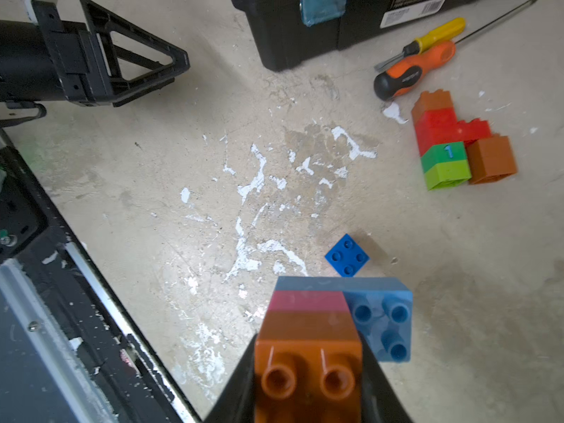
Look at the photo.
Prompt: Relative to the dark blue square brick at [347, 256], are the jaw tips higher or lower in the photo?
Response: lower

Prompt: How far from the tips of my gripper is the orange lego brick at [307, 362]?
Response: approx. 2.7 centimetres

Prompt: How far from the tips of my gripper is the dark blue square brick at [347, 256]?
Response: approx. 14.0 centimetres

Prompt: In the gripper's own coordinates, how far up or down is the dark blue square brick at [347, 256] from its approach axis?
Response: down 5.1 centimetres

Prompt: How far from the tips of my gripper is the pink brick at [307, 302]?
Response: approx. 1.6 centimetres

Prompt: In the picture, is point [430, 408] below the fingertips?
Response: yes

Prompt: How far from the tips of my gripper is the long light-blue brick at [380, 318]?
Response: approx. 3.7 centimetres

